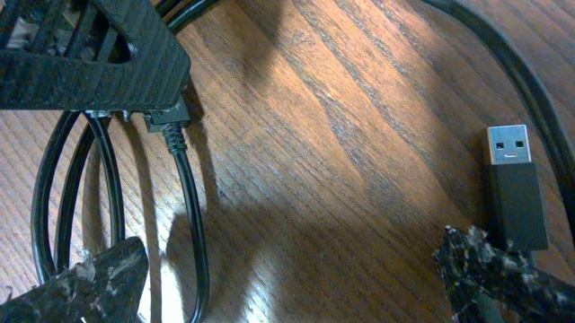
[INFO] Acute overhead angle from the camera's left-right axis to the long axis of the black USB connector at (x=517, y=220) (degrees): 84
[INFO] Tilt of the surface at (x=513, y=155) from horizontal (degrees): 4
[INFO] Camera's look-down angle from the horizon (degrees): 83
